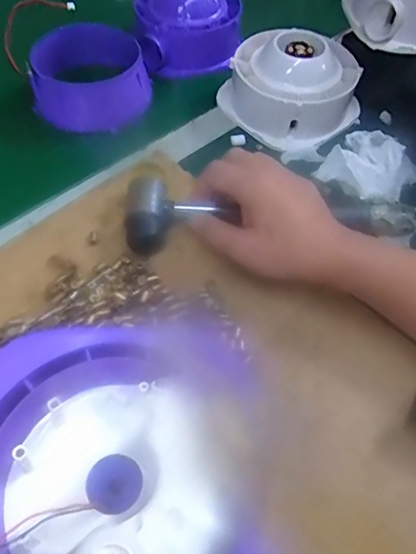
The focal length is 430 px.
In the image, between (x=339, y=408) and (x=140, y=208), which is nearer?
(x=339, y=408)

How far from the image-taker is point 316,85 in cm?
43.8

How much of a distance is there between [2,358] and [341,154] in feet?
1.09

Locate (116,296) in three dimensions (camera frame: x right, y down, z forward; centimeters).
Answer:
(-7.0, 1.5, 32.7)

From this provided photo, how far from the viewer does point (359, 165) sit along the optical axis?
399mm

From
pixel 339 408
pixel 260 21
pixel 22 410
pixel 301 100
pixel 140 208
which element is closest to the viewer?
pixel 22 410

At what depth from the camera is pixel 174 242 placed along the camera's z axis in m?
0.37

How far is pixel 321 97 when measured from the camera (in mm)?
423

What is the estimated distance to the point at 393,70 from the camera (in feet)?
1.40

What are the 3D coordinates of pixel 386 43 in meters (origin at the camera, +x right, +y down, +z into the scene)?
(0.176, -0.231, 0.423)

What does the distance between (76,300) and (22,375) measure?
123 mm

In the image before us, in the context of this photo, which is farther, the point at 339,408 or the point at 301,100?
the point at 301,100

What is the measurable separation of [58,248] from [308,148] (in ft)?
0.88

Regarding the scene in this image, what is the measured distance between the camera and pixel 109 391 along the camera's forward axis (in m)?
0.23

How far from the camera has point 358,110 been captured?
486 millimetres

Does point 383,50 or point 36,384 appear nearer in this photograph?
point 36,384

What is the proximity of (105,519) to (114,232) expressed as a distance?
0.23 m

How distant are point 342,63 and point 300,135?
0.301 feet

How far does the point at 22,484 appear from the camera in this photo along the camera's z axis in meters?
0.20

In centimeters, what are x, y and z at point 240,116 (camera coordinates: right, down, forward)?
(3.6, -17.6, 46.9)

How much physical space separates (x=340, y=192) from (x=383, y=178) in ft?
0.13

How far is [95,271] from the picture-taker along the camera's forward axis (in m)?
0.34

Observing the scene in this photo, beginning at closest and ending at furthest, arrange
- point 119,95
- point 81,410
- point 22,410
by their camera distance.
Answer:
point 22,410 → point 81,410 → point 119,95
